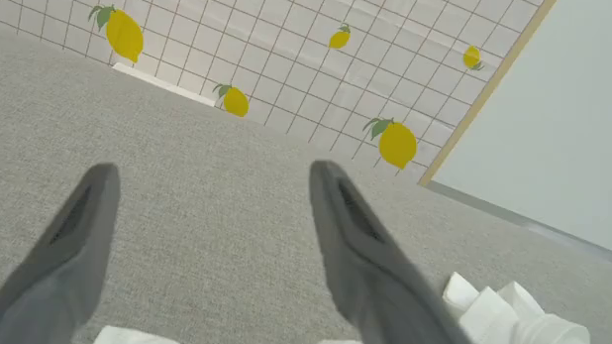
[request] Depth estimate for point (413, 186), please. Use cm. Leave out the unit.
[reply] 50.2
[request] Which has the lower depth value, point (338, 89) or point (549, 253)?
[reply] point (549, 253)
[request] How far from the camera would you say point (559, 175) is (cm)? Leave out the unit.
[reply] 128.2
[request] distance camera point (149, 338)
Use cm. Leave out the unit.
[reply] 21.2
[request] Estimate depth: point (25, 211). Use cm. Leave out the unit.
[reply] 24.1
